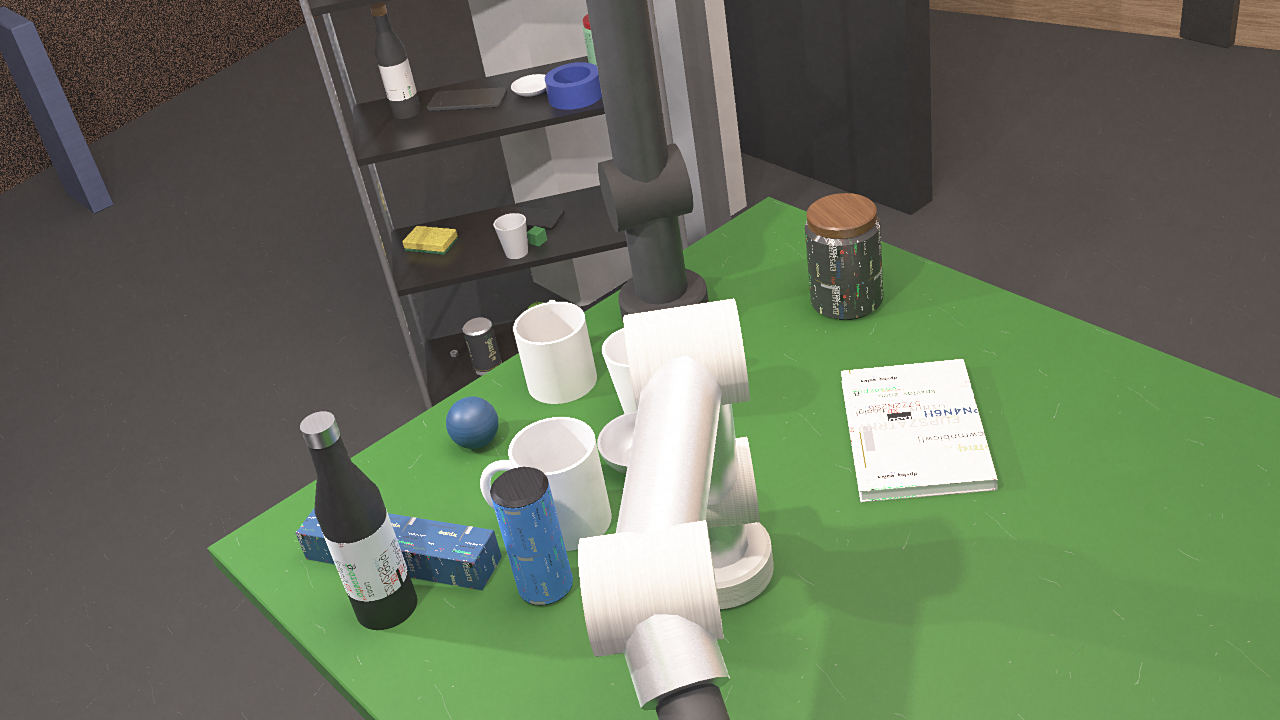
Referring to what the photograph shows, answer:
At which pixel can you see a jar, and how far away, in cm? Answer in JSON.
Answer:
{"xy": [844, 256], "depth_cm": 147.3}

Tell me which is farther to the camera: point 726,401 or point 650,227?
point 650,227

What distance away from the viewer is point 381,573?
1.211 metres

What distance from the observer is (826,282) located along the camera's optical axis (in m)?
1.503

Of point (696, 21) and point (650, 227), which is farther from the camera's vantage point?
point (696, 21)

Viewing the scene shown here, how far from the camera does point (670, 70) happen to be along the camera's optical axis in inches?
115.04

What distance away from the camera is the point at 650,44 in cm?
137.2

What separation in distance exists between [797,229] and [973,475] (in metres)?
0.523

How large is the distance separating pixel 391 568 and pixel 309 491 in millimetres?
250

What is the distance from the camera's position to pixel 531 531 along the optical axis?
118.3 centimetres

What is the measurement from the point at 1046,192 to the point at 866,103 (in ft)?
1.684

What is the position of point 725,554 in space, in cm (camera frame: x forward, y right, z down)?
(119.3, 7.7, 17.5)

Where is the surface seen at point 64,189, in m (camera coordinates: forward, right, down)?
(4.152, -1.803, -0.534)

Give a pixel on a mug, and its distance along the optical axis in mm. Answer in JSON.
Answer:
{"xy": [557, 360], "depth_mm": 1450}

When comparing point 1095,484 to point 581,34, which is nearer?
point 1095,484

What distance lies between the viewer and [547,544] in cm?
119.9

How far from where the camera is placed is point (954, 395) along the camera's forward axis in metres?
1.376

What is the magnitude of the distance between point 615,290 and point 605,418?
180.6cm

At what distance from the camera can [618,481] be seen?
136.7 cm
